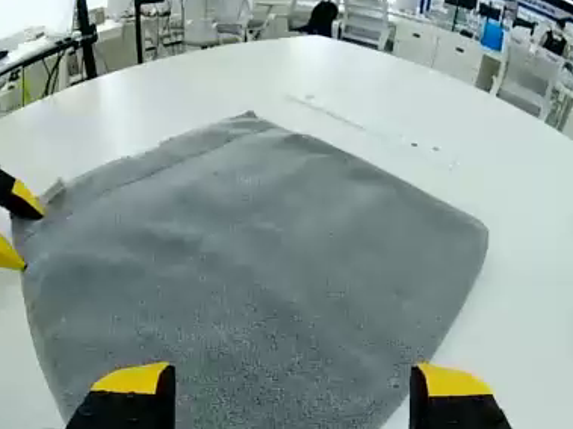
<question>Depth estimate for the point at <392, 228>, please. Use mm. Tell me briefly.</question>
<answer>The depth of the point at <392, 228> is 278 mm.</answer>
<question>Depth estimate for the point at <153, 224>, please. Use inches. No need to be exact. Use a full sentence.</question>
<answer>The point at <153, 224> appears at a camera distance of 10 in.</answer>
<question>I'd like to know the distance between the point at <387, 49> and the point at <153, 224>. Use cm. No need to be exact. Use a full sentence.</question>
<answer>The segment joining the point at <387, 49> and the point at <153, 224> has a length of 289 cm.</answer>
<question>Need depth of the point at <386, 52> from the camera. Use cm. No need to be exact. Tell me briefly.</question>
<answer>The depth of the point at <386, 52> is 251 cm.</answer>
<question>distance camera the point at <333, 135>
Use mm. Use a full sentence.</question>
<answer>In camera coordinates, the point at <333, 135> has a depth of 416 mm.</answer>
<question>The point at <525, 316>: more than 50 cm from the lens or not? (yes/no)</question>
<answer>No.</answer>
